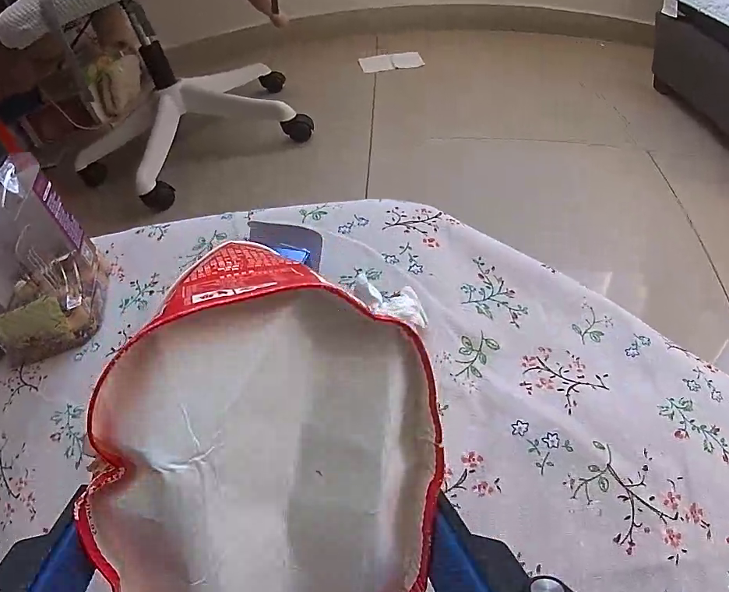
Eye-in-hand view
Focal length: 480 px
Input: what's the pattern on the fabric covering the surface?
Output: It has small sprigs of flowers and leaves in red, green and blue on a pale background.
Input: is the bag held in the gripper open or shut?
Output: It's open, with its mouth spread wide toward the camera.
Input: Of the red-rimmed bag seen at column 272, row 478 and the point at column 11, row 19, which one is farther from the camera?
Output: The point at column 11, row 19 is farther.
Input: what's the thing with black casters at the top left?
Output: a swivel chair base
